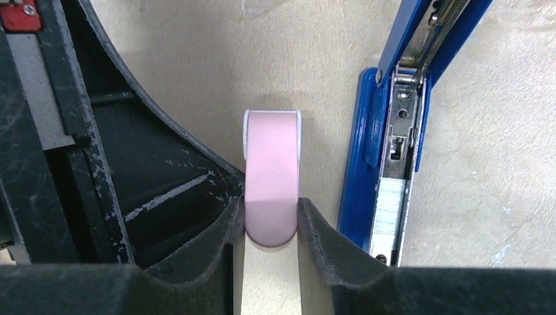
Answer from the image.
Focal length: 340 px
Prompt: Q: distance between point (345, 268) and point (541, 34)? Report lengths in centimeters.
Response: The Euclidean distance from point (345, 268) to point (541, 34) measures 17.4 cm.

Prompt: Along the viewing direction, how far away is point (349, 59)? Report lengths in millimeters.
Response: Along the camera's viewing axis, point (349, 59) is 176 mm out.

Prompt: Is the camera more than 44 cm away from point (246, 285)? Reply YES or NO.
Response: NO

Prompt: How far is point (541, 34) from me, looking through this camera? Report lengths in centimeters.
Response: The camera is separated from point (541, 34) by 17.1 cm.

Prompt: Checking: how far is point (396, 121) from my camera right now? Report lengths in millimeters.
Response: Point (396, 121) is at a depth of 149 mm.

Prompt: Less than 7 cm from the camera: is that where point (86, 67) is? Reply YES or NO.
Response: NO

